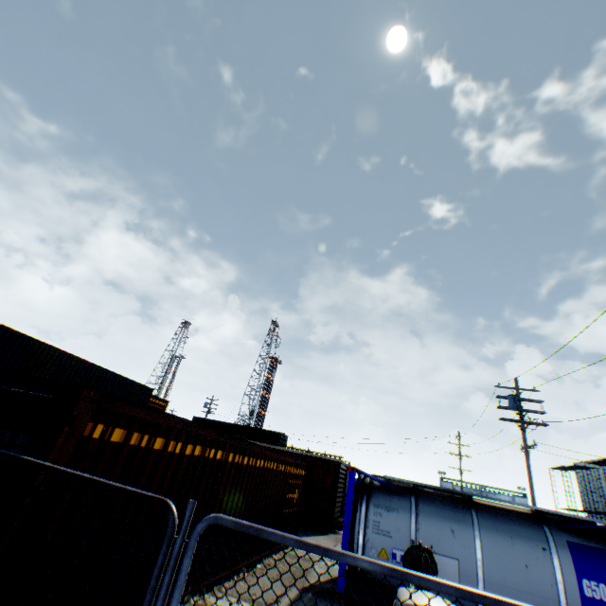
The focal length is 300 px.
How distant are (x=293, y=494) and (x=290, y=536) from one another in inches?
442

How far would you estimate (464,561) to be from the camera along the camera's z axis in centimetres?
748

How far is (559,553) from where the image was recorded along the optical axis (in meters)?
7.21

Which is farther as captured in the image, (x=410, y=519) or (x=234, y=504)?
(x=410, y=519)

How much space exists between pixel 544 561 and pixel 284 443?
1253 inches

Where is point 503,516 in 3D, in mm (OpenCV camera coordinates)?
(5272, 5621, 7977)

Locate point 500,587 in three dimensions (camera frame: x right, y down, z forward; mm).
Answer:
(4640, 6687, 7121)

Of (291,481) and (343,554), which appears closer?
(343,554)

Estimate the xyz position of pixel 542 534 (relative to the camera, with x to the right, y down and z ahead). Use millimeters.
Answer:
(5940, 5751, 7527)

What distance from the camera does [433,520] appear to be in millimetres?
8086

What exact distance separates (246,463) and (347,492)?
315 centimetres

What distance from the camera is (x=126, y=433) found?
4363mm

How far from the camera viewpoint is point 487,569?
7.31 meters

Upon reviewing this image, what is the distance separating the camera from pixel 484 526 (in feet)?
25.6

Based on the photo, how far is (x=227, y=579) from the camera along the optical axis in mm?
7266

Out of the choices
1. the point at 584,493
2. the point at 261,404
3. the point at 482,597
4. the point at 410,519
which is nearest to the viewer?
the point at 482,597

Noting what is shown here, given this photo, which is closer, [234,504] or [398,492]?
[234,504]

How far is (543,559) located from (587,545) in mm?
1133

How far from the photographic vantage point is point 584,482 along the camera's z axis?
3547 cm

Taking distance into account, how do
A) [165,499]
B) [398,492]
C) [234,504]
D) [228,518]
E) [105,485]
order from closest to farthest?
[228,518] < [165,499] < [105,485] < [234,504] < [398,492]

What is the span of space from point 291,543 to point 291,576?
8.71 m

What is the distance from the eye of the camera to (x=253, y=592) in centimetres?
694

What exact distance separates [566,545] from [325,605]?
235 inches
